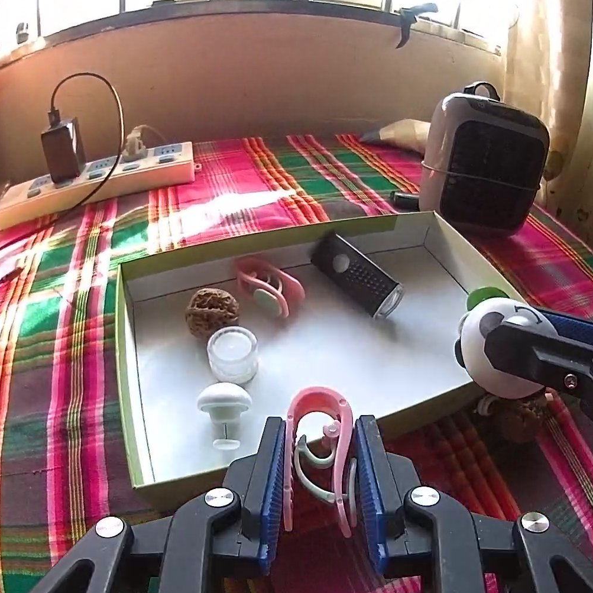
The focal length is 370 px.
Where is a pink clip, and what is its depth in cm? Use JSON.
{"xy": [274, 288], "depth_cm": 21.9}
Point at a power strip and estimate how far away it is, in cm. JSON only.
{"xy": [165, 165], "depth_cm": 33.1}
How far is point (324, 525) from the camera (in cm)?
14.8
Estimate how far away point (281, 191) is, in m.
0.349
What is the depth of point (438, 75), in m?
0.507
